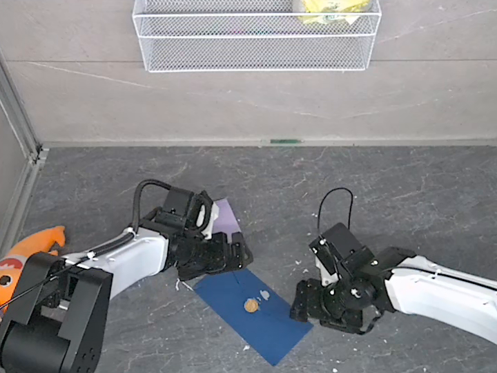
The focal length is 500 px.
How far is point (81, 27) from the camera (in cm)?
102.6
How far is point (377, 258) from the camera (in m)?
0.689
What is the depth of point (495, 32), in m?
1.042
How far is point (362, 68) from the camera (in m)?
0.966
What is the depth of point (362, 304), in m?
0.678
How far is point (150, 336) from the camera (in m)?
0.923
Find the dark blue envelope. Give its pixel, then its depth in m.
(256, 312), 0.948 m
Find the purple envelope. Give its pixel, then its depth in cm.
(226, 222), 109.8 cm
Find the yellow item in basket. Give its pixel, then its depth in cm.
(319, 7), 85.9 cm
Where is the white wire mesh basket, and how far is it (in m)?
(212, 32), 0.897 m
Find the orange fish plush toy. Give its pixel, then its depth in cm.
(3, 278), 89.2 cm
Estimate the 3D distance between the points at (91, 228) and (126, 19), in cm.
44.9
